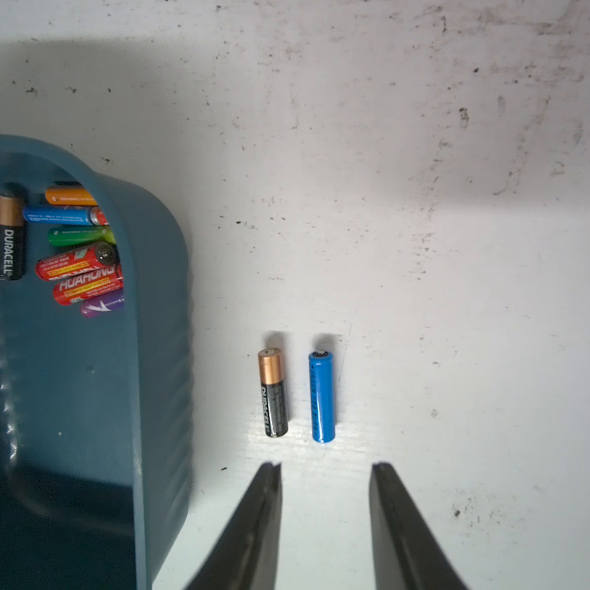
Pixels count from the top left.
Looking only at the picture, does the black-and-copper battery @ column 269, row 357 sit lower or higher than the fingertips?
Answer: The black-and-copper battery @ column 269, row 357 is higher in the picture.
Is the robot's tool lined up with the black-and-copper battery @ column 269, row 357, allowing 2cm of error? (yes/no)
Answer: No
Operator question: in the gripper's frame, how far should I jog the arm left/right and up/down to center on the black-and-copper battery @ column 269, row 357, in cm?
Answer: It's 2.8cm left and 2.5cm down.
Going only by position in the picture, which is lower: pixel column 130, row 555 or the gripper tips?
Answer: In the picture, pixel column 130, row 555 appears lower than the gripper tips.
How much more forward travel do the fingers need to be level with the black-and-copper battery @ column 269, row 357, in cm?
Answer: 8.9cm.
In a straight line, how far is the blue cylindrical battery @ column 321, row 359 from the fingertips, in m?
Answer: The gap is 0.090m.
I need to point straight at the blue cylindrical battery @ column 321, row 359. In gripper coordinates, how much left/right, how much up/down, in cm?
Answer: You'd move 0.2cm right and 2.4cm down.
